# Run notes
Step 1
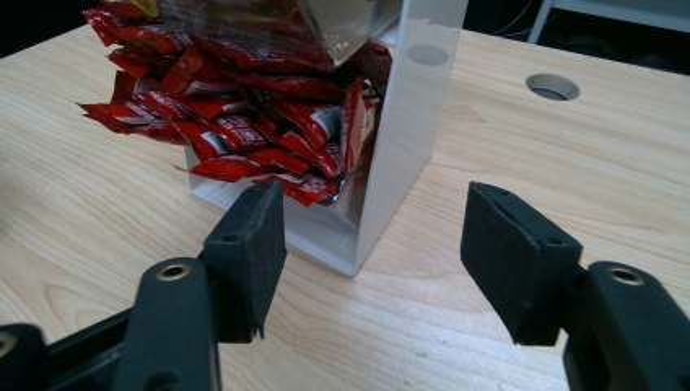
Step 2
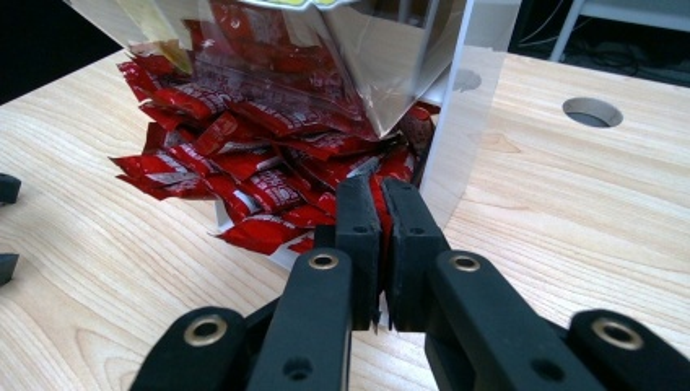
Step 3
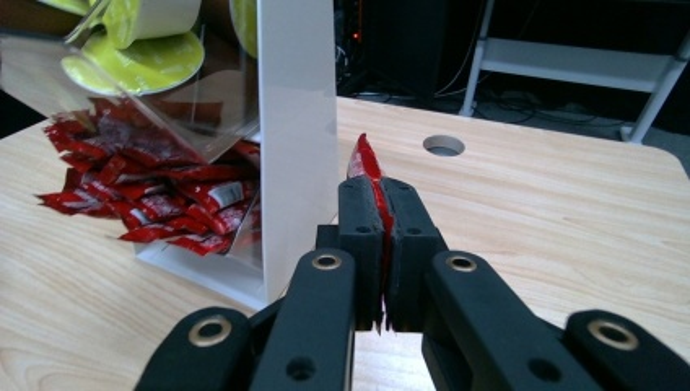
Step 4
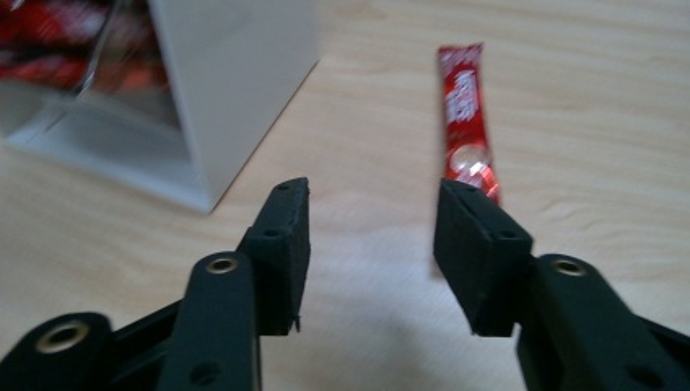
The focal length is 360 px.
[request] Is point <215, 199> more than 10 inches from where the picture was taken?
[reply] No.
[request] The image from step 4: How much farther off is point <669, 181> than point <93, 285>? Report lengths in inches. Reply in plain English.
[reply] Something like 0.9 inches.
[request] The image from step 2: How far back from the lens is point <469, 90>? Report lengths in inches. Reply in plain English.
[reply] Roughly 5.8 inches.
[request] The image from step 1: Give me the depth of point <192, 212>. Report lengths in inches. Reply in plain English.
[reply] The camera is 9.6 inches from point <192, 212>.
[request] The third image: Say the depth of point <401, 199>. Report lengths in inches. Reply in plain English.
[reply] Approximately 3.8 inches.
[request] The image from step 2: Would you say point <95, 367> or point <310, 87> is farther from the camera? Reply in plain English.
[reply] The more distant is point <95, 367>.
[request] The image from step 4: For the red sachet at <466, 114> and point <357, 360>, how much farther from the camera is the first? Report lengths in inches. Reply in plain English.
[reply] 2.5 inches.
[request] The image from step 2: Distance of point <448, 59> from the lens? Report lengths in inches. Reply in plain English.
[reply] 5.1 inches or so.
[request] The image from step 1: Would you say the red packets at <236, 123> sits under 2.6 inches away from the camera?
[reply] No.
